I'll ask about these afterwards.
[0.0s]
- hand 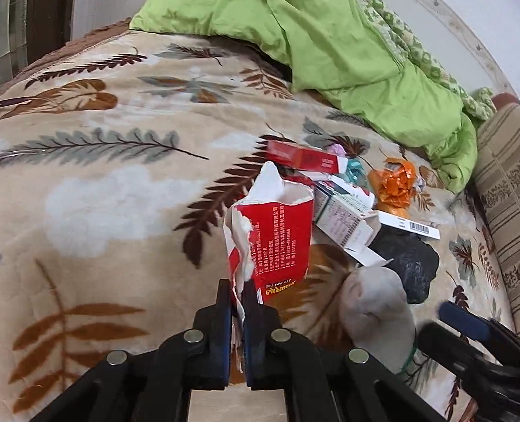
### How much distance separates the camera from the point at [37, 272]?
11.3 cm

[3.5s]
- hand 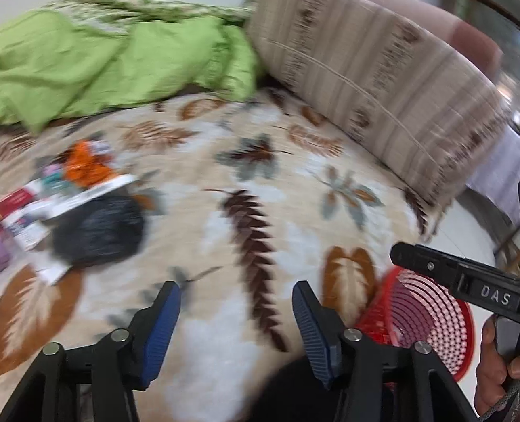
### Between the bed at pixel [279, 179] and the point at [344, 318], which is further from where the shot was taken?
the bed at pixel [279, 179]

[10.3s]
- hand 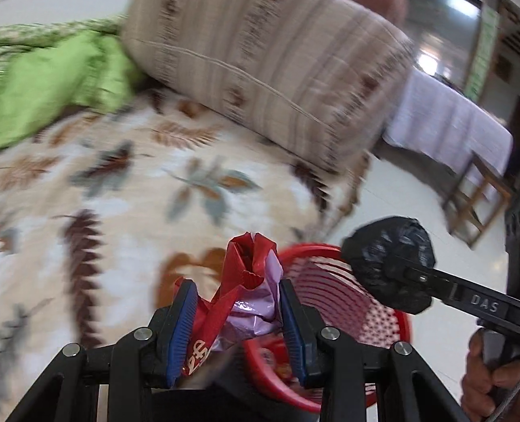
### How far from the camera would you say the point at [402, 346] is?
6.5 cm

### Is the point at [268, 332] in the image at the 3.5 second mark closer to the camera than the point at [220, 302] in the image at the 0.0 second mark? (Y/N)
N

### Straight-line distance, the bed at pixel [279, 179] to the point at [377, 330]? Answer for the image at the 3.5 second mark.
27.4 cm

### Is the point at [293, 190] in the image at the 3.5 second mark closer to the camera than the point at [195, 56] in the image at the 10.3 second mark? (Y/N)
Y

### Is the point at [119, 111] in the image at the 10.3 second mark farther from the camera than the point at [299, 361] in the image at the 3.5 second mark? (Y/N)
Y

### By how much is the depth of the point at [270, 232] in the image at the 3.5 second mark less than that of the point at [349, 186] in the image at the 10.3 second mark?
23.0 cm

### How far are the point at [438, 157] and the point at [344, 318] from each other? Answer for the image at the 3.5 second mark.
37.3 cm

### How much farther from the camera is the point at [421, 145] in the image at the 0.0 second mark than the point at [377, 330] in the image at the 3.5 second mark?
34.3 cm

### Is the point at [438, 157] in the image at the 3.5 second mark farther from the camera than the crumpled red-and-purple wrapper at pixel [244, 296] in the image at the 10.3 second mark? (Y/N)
Y

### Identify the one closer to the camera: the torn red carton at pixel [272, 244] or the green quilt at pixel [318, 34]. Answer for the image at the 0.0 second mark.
the torn red carton

